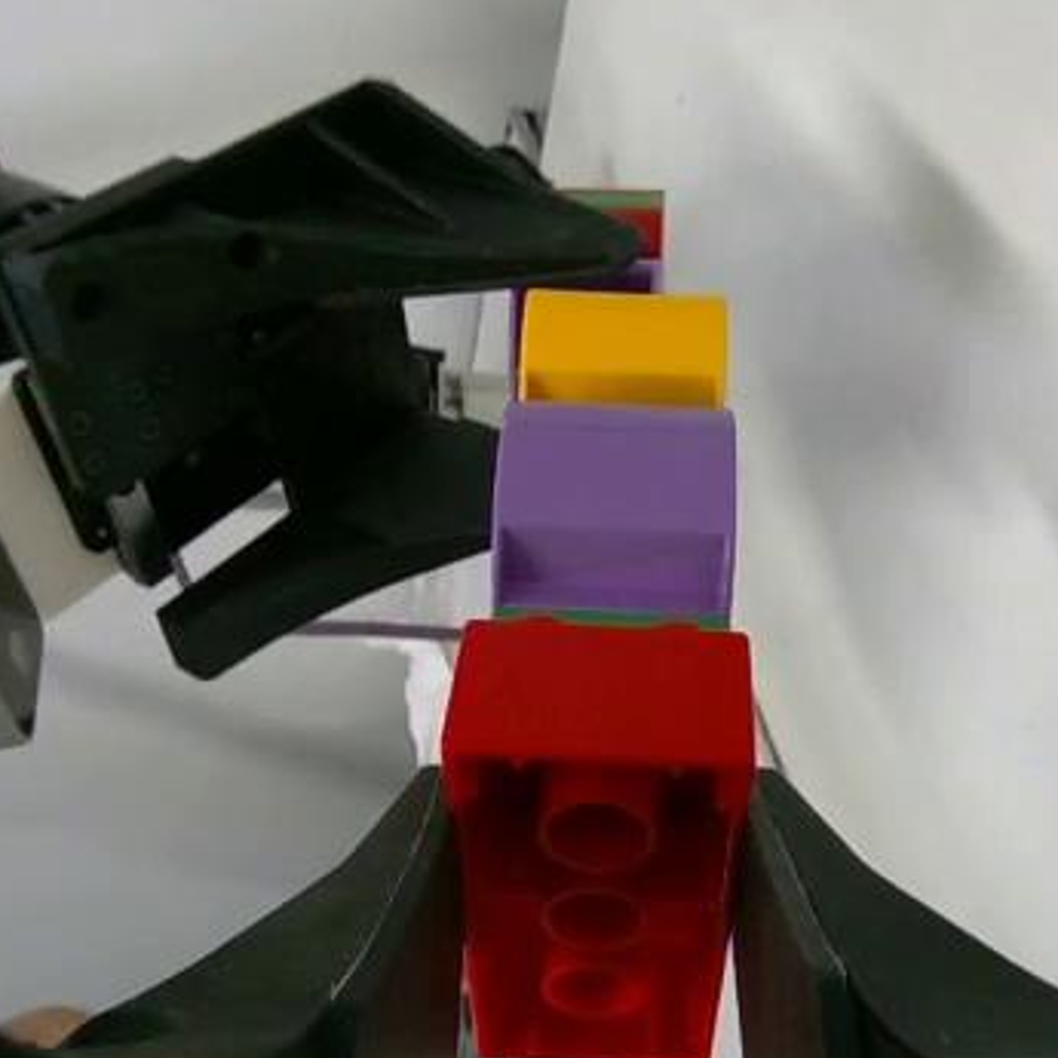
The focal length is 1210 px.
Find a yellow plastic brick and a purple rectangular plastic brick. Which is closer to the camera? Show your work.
Yellow plastic brick: pixel (590, 345), depth ~ 18.4 cm
Purple rectangular plastic brick: pixel (611, 498), depth ~ 15.6 cm
Depths: 15.6 < 18.4
Closer: purple rectangular plastic brick
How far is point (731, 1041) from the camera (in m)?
0.49
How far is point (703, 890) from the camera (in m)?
0.14
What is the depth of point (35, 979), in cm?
153.6
